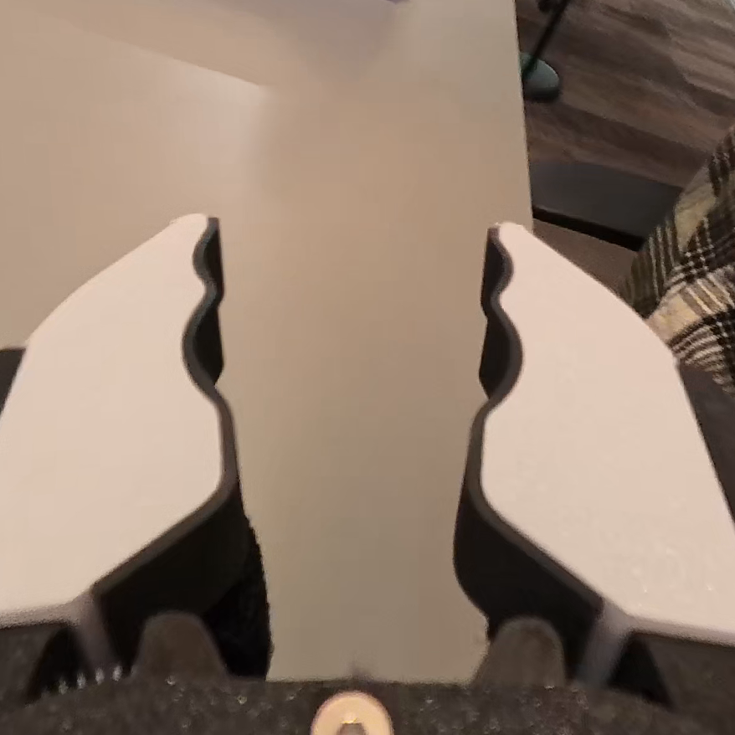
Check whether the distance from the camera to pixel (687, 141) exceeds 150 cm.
Yes
